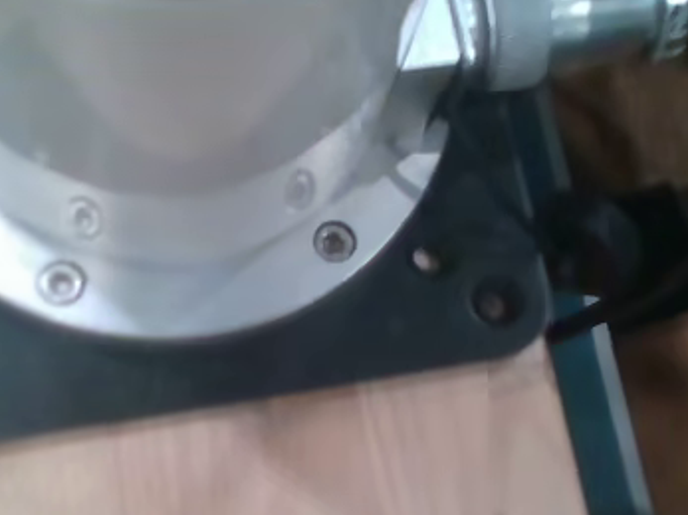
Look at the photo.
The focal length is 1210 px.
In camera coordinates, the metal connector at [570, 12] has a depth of 22.9cm.
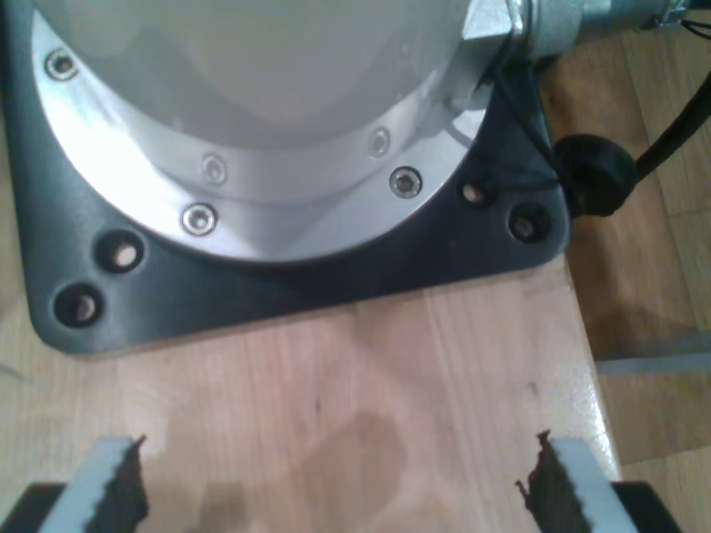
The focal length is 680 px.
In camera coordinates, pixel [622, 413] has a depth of 91.7cm.
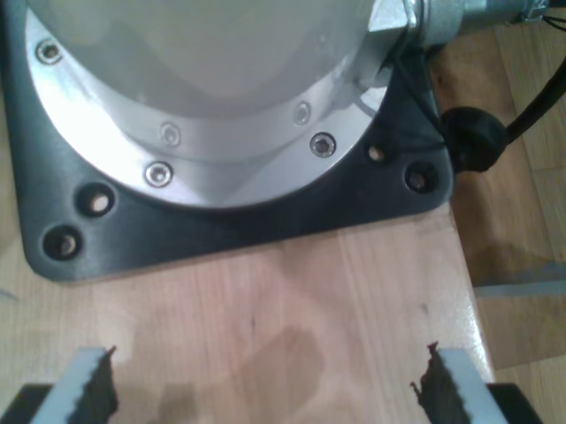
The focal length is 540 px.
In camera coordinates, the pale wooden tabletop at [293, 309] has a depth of 18.2cm.
